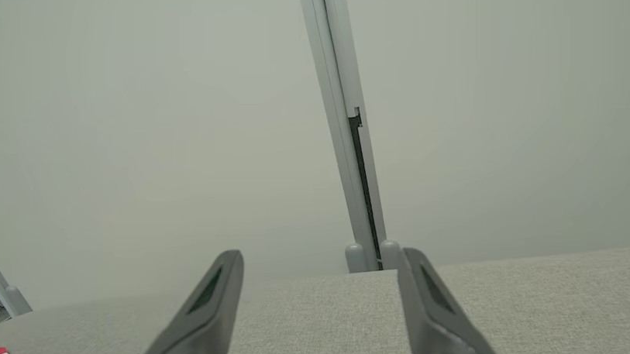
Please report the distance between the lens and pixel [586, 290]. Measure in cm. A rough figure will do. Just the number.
31
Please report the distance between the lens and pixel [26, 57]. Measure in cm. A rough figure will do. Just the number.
77
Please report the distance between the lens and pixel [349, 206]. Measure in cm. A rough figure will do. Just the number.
74
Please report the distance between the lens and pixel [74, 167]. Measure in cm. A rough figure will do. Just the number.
83
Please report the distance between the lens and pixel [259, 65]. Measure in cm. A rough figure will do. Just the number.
69
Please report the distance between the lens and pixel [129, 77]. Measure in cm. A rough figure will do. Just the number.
74
